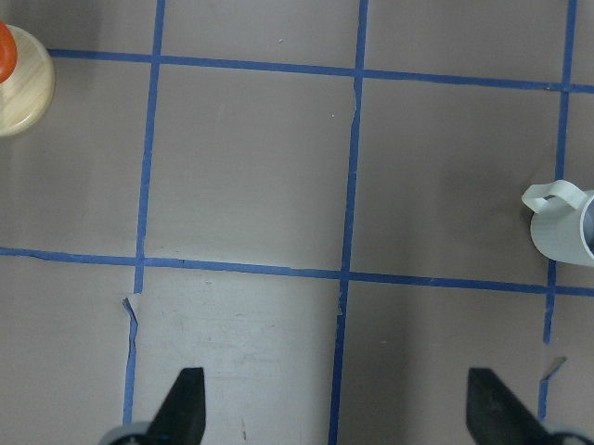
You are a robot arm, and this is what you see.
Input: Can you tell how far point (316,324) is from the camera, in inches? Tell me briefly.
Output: Relative to the camera, point (316,324) sits at a depth of 19.6in.
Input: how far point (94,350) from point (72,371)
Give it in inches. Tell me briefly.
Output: Measured in 3D, the distance from point (94,350) to point (72,371) is 1.4in.
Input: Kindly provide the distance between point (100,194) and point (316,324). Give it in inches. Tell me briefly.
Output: The real-world distance between point (100,194) and point (316,324) is approximately 11.5in.
